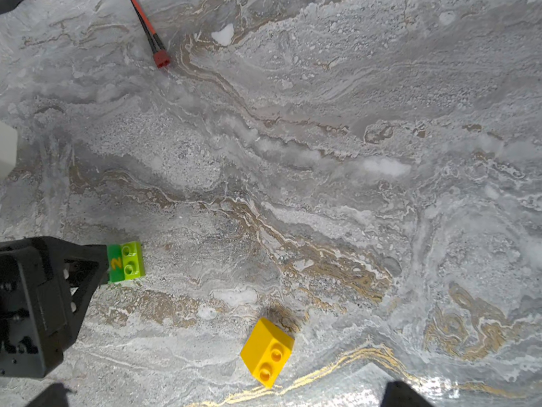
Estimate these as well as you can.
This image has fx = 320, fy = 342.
The yellow brick has a width of 3.6 cm.
